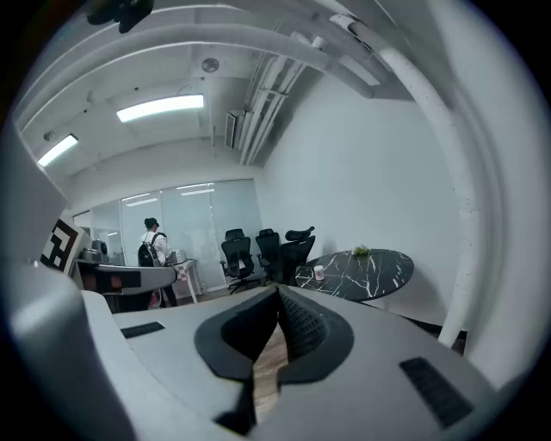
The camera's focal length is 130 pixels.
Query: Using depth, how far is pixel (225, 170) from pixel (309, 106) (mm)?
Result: About 2365 mm.
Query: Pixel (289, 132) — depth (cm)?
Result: About 199.1 cm.
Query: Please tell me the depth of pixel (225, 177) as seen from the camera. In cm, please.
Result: About 299.5 cm.
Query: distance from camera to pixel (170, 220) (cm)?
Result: About 242.8 cm.
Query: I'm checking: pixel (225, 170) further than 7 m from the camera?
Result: Nope.
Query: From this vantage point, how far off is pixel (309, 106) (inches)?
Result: About 57.0 in.
